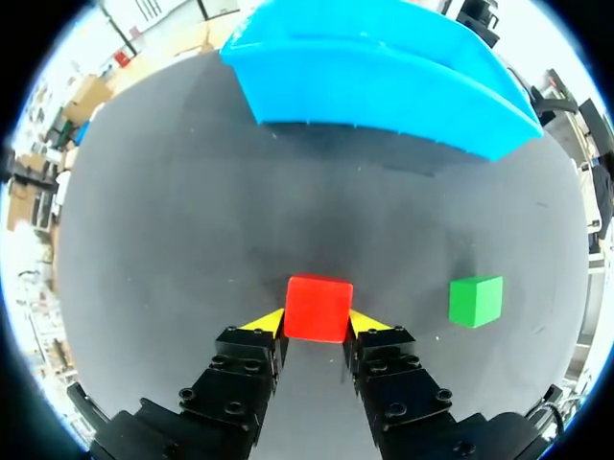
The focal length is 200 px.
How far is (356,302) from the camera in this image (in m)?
0.117

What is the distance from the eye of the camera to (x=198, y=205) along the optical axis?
0.122 m

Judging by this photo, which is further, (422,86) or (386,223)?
(386,223)

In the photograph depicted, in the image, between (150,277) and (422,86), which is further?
(150,277)

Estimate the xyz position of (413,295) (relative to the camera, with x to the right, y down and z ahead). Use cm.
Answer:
(6.4, 4.0, 11.7)

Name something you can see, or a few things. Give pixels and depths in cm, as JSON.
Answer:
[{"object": "bright red cube", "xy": [318, 307], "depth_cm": 8.6}, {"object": "green cube", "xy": [477, 300], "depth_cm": 8.9}]

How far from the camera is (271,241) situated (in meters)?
0.121

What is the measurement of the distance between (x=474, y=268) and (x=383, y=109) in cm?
13.4

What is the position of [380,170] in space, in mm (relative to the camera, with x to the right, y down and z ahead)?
(44, -44, 127)

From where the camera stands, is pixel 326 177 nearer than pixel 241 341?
No

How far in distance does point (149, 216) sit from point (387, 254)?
178 mm

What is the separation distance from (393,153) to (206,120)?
0.152 m

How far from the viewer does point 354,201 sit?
124mm

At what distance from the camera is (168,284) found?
11.5cm

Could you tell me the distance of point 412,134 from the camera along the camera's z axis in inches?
5.13

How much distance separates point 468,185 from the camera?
0.420 ft

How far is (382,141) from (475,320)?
138mm

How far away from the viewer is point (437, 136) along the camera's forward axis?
0.124 m
